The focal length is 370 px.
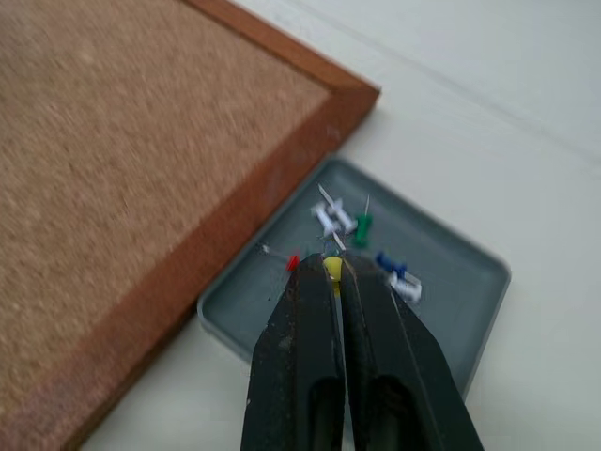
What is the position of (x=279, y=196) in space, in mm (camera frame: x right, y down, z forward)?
(-6, -12, 145)

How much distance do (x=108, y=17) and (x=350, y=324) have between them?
0.19m

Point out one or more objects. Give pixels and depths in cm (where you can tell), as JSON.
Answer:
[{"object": "yellow pushpin", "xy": [332, 269], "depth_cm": 8.9}, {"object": "tray", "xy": [459, 300]}]

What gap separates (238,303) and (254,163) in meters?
0.06

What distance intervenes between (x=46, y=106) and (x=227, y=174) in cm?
7.9

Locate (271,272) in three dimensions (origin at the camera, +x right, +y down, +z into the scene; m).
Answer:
(-0.009, 0.016, 0.134)

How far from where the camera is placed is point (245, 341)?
0.12 m

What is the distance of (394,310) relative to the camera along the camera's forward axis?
0.228ft

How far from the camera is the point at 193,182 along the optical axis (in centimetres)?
14.4

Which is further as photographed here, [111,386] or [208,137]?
[208,137]

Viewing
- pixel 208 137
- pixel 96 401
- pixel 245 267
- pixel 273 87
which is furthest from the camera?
pixel 273 87

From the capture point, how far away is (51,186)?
5.21 inches

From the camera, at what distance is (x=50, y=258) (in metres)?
0.12

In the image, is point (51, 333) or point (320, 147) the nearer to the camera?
point (51, 333)

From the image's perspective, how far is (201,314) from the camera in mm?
117

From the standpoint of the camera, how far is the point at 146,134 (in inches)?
5.94

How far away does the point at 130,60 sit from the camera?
0.17 meters

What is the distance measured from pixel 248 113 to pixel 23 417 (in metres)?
0.13
